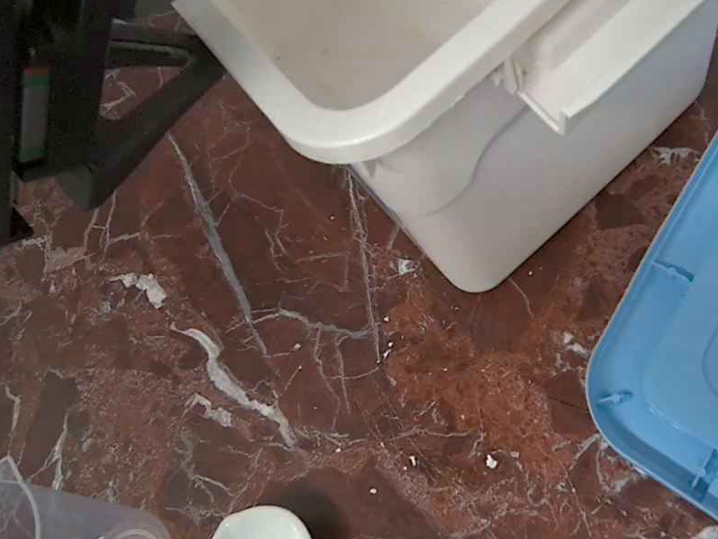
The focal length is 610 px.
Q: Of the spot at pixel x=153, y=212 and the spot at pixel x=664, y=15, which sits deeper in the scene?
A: spot at pixel x=153, y=212
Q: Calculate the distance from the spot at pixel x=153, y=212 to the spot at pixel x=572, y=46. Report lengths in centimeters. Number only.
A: 35.1
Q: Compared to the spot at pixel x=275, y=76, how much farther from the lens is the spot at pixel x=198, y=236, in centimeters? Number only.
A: 23.8
